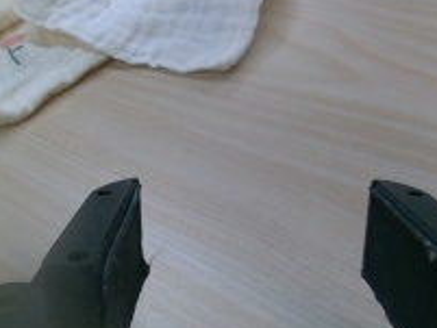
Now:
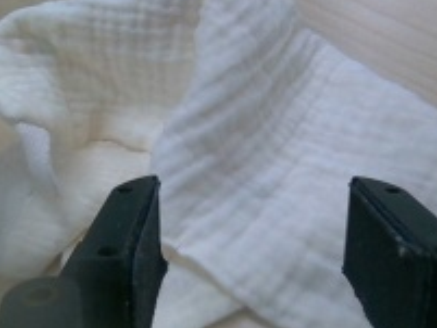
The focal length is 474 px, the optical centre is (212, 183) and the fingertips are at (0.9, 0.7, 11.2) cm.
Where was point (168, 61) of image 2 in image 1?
out of view
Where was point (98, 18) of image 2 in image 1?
out of view
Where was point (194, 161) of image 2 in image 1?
out of view
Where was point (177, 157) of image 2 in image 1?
out of view
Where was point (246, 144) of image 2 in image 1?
out of view
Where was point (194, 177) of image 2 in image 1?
out of view
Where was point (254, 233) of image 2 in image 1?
[107, 13]
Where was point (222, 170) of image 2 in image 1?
out of view
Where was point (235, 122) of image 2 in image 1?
out of view
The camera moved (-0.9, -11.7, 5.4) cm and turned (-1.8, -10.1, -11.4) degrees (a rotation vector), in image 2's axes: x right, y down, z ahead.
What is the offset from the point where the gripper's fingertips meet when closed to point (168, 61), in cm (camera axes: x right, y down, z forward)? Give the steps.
In image 1: out of view, so can't triangulate
Depth by eye ≈ 21.3 cm
Right of the camera = (x - centre x) · depth / focal length = (168 - 212) · 21.3 / 474 = -2.0 cm
Down from the camera = (y - centre y) · depth / focal length = (61 - 183) · 21.3 / 474 = -5.5 cm
Offset = (right, down, depth) - fingertips = (-2.0, -5.5, 21.3) - (0.9, 0.7, 11.2) = (-2.9, -6.2, 10.1) cm
Between the fingers? no
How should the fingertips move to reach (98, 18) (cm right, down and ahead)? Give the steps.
In image 1: out of view, so can't triangulate
Depth by eye ≈ 20.1 cm
Right of the camera = (x - centre x) · depth / focal length = (98 - 212) · 20.1 / 474 = -4.8 cm
Down from the camera = (y - centre y) · depth / focal length = (18 - 183) · 20.1 / 474 = -7.0 cm
Offset = (right, down, depth) - fingertips = (-4.8, -7.0, 20.1) - (0.9, 0.7, 11.2) = (-5.7, -7.7, 8.9) cm
Between the fingers? no
